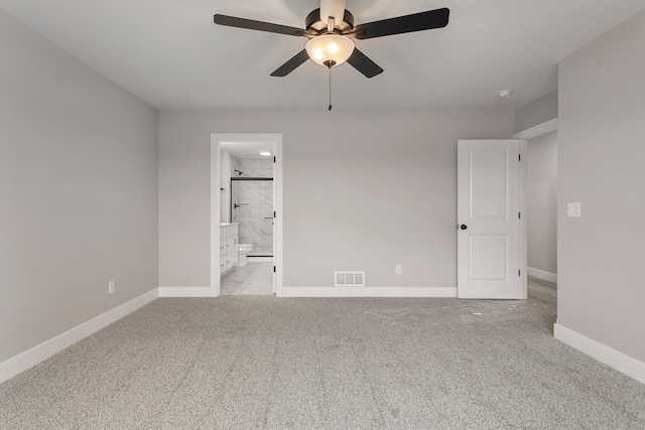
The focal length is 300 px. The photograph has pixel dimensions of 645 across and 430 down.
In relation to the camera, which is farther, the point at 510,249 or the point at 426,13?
the point at 510,249

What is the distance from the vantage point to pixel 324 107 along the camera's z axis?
377 centimetres

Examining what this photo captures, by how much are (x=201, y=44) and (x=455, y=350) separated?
10.3 feet

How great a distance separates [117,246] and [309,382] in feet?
8.13

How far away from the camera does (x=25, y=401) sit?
173cm

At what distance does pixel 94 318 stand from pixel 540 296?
503 centimetres

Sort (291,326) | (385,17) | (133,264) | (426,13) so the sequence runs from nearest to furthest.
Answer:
(426,13) → (385,17) → (291,326) → (133,264)

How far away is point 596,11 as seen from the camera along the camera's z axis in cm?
199

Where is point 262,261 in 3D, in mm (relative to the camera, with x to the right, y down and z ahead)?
(-1367, 1057, 6855)

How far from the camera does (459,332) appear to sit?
272 cm

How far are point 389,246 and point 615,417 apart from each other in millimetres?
2523

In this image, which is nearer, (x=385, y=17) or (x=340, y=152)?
(x=385, y=17)

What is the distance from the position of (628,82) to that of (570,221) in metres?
1.07

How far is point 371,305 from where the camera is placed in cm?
354

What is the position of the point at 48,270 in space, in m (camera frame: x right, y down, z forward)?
(-2.11, 0.43, 2.32)

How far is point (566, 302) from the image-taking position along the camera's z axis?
2557mm

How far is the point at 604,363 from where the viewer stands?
7.20 ft

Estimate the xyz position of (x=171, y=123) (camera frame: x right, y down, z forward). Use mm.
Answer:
(-1961, -1193, 3914)

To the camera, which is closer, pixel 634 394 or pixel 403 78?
pixel 634 394

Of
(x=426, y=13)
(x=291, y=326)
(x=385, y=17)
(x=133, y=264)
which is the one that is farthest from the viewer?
(x=133, y=264)

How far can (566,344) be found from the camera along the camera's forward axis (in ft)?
8.20

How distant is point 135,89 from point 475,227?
4.24 m

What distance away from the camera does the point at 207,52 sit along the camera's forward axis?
2492 millimetres
